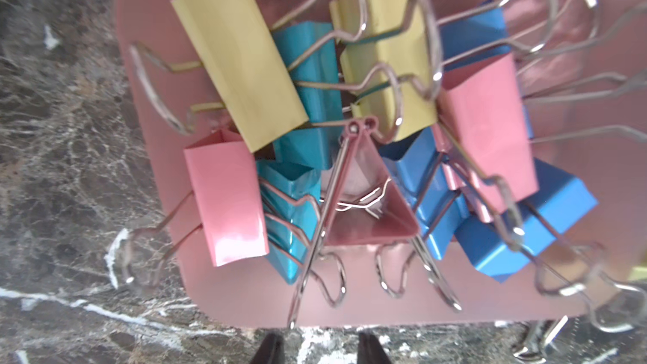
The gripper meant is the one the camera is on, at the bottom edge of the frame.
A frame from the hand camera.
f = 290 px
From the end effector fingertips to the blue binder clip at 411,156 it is 77 mm.
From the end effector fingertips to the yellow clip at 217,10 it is 108 mm.
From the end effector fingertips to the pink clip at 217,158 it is 73 mm.
